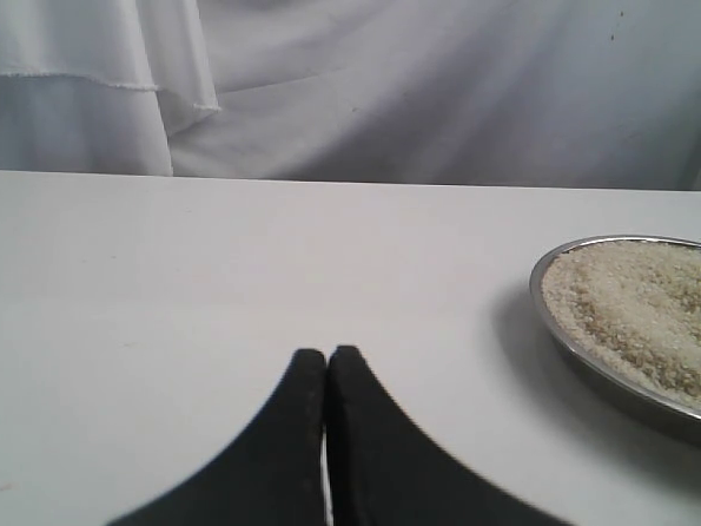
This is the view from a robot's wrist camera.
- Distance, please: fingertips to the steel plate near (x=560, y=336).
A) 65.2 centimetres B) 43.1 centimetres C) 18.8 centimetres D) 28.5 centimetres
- D
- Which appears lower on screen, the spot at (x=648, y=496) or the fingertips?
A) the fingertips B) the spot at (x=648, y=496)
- B
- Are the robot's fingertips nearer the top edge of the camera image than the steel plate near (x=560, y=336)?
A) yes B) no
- B
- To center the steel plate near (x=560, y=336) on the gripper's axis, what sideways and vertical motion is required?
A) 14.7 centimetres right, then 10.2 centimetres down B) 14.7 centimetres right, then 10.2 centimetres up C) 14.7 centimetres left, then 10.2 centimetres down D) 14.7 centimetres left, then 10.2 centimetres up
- A
